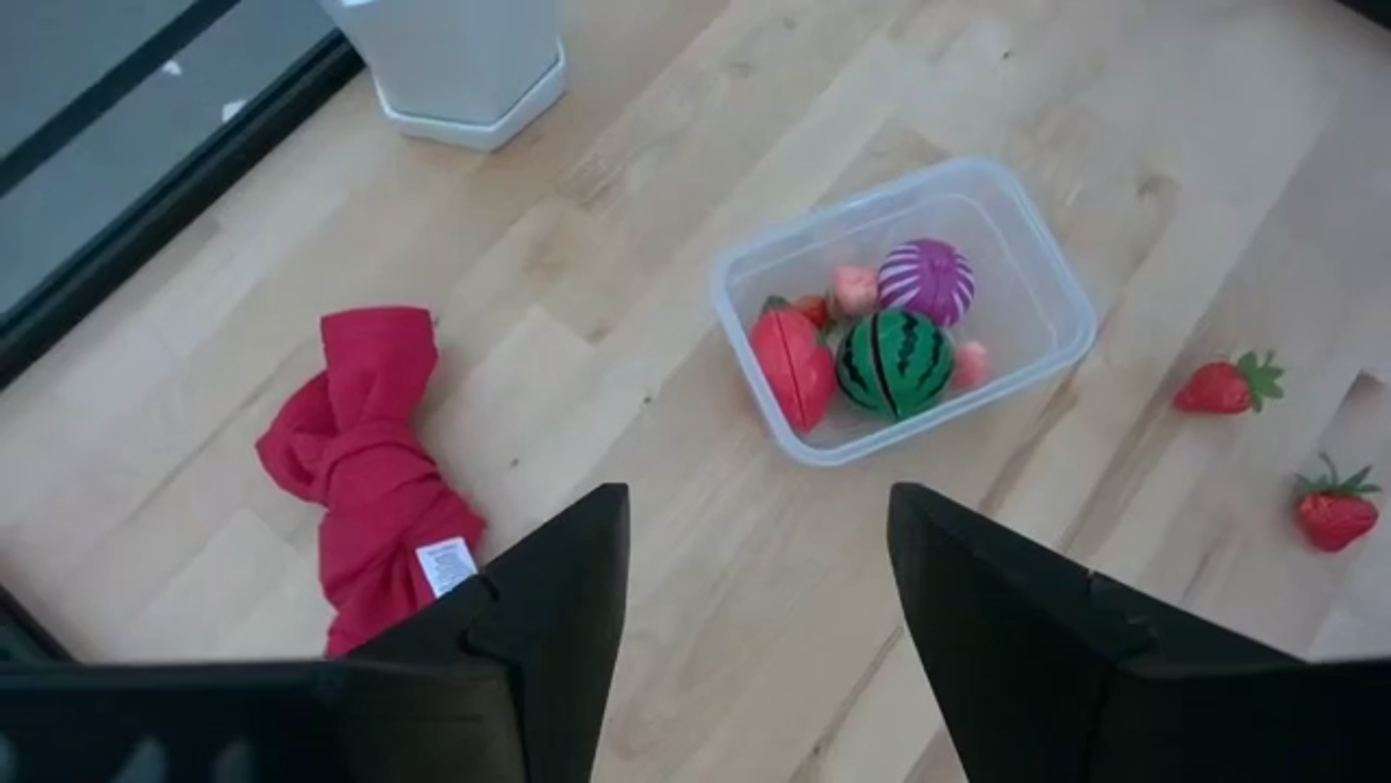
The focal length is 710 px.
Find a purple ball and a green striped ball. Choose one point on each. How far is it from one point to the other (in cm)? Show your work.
Purple ball: at (929, 281), depth ≈ 39.4 cm
Green striped ball: at (894, 362), depth ≈ 36.3 cm
Offset in the image plane ≈ 5.5 cm
Depth offset = 39.4 - 36.3 = 3.1 cm
Distance = √(offset in the image plane² + depth offset²) = √(5.5² + 3.1²) = 6.3 cm
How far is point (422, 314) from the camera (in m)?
0.385
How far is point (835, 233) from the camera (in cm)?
37.6
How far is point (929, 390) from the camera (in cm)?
36.8
